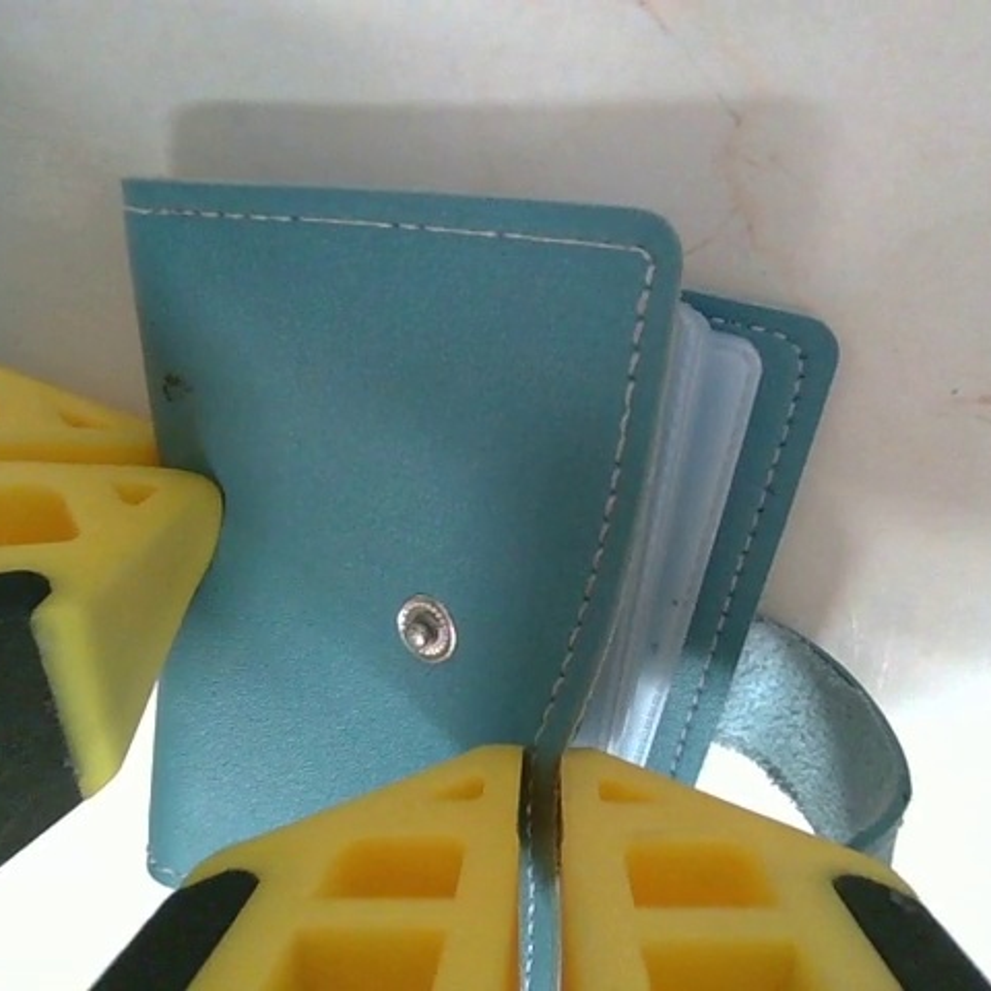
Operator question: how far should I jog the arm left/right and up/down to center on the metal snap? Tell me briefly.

14mm to the left and 13mm up should do it.

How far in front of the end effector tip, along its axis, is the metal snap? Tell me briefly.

13mm more.

